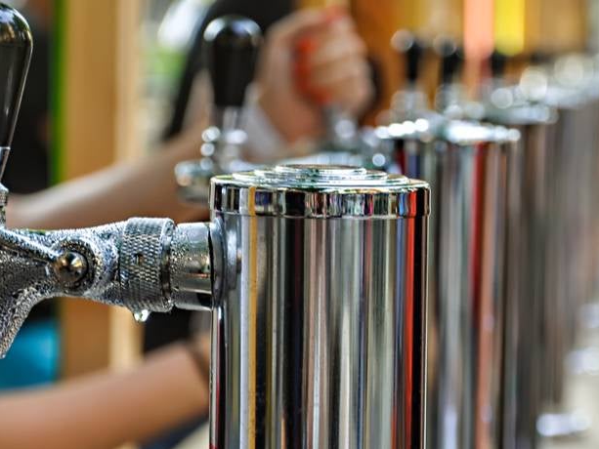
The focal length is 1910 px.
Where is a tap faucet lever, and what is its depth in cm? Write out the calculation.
Location: (226, 102)
Endpoints: (203, 202), (239, 16)
Size in the image = √((239 − 203)² + (202 − 16)²) = 189 px
Real size ≈ 11.3 cm
Depth = focal length × real size / size in the image = 1910 × 11.3 / 189 = 114.2 cm
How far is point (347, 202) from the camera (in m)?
0.896
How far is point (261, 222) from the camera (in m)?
0.899
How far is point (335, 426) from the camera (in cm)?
91.0
